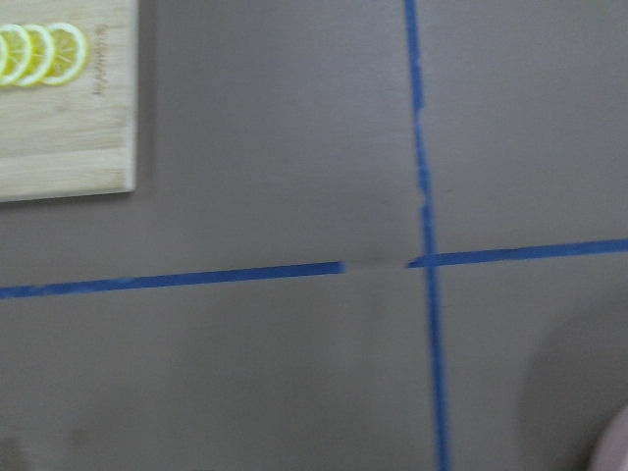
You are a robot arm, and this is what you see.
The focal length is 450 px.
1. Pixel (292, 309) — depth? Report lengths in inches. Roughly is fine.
15 inches.
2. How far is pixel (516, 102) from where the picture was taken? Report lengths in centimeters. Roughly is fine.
39 centimeters.
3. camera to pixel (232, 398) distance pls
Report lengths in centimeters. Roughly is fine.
38 centimeters.
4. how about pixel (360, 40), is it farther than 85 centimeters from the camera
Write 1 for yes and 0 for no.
0
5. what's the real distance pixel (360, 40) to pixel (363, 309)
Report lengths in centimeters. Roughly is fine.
24 centimeters.
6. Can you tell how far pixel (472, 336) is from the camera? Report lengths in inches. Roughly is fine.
14 inches.
